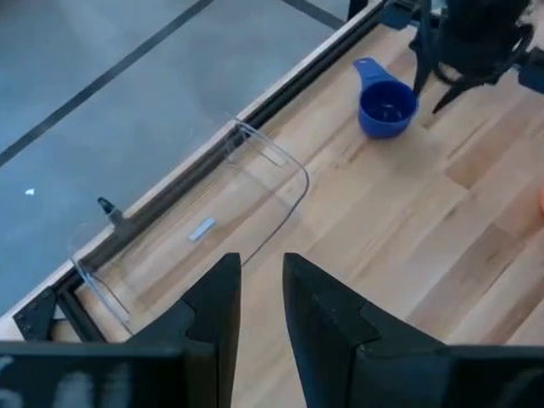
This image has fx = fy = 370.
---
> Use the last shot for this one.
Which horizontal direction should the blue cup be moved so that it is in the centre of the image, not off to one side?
left
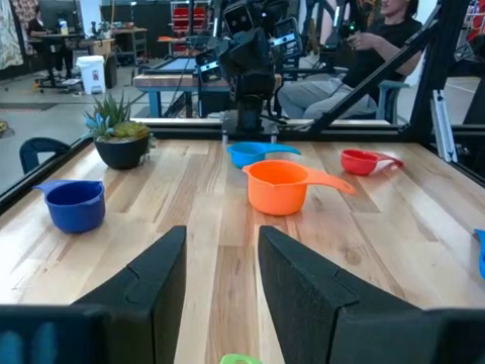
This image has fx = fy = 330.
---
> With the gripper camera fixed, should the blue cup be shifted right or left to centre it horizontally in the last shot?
right
